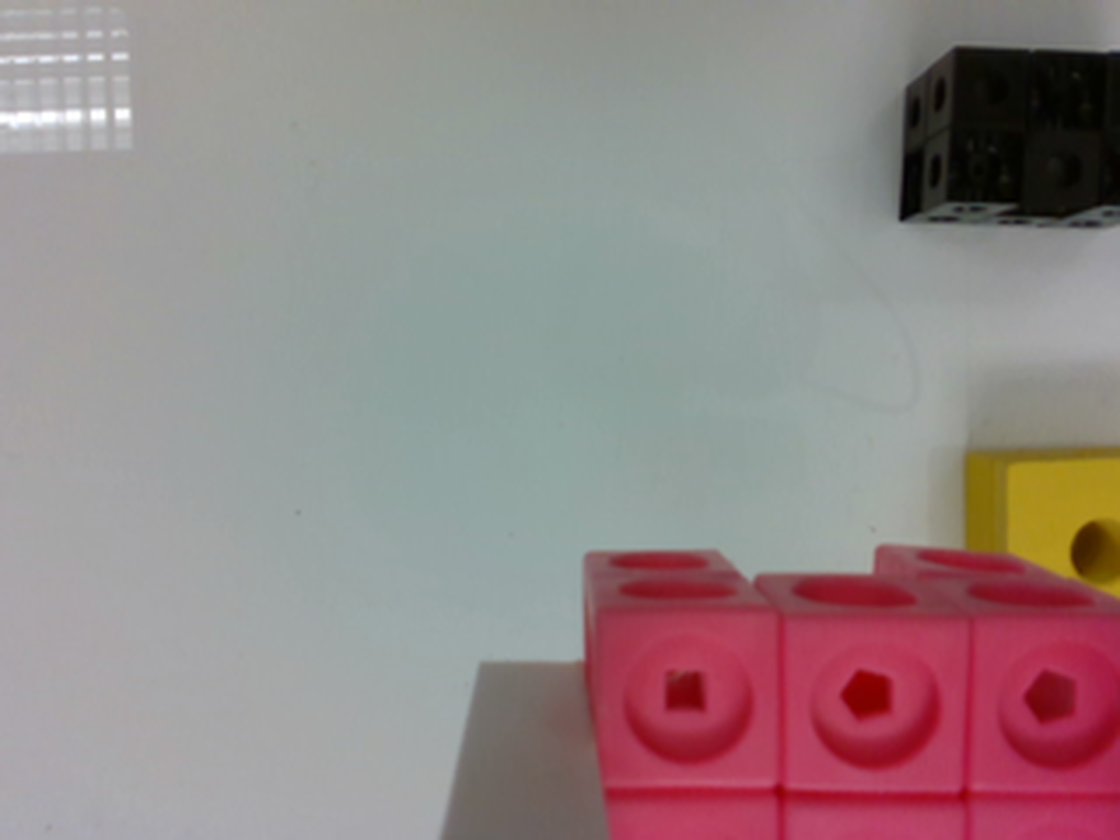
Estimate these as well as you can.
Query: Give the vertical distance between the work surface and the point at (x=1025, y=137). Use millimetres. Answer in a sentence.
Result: It's 36 mm up.
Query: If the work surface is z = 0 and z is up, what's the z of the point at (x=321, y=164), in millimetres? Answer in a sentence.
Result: It's 0 mm up.
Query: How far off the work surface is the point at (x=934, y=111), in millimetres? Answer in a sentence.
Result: It's 24 mm up.
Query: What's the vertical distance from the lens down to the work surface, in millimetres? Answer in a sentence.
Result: It's 307 mm up.
